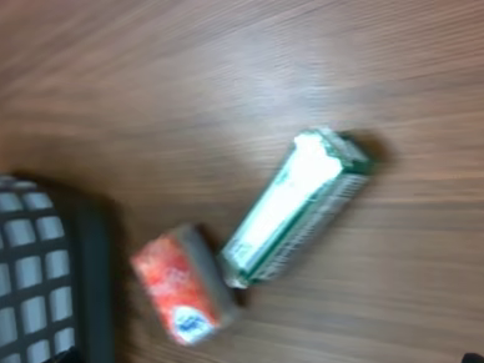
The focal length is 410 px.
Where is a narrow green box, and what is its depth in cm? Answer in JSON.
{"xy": [322, 175], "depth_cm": 19.6}
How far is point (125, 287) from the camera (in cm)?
35.3
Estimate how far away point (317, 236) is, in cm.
23.9
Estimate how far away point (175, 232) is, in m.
0.272
